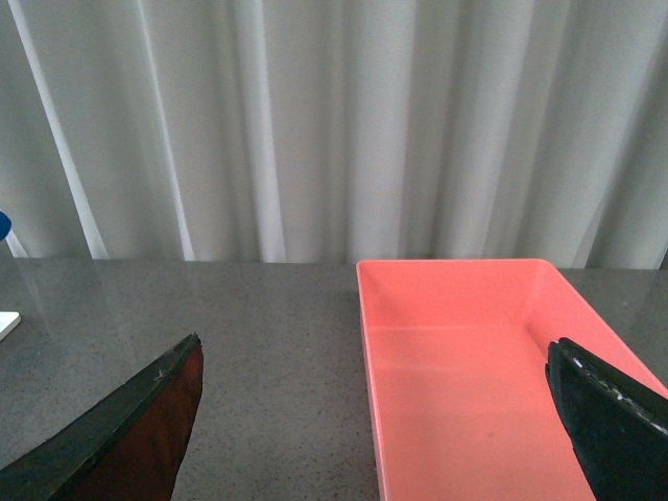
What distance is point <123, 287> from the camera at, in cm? 65.2 cm
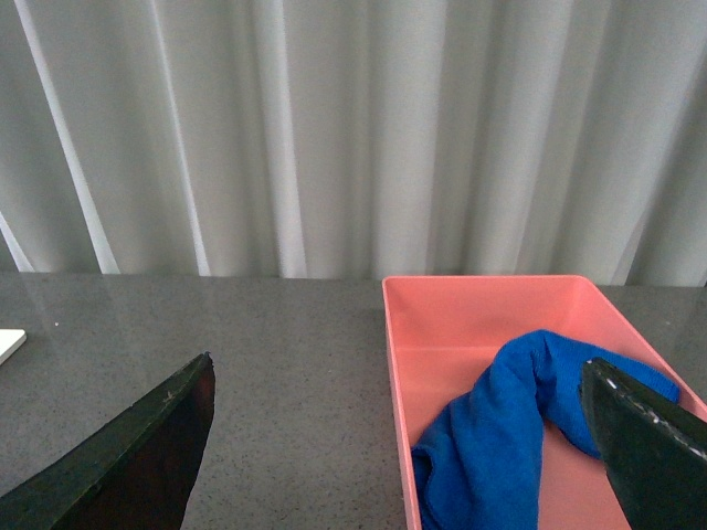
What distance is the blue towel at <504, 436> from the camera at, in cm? 35.2 cm
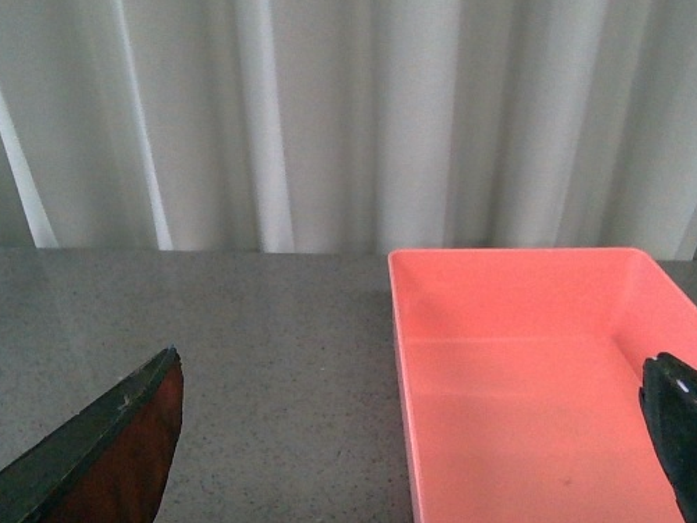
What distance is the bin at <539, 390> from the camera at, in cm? 49.5 cm
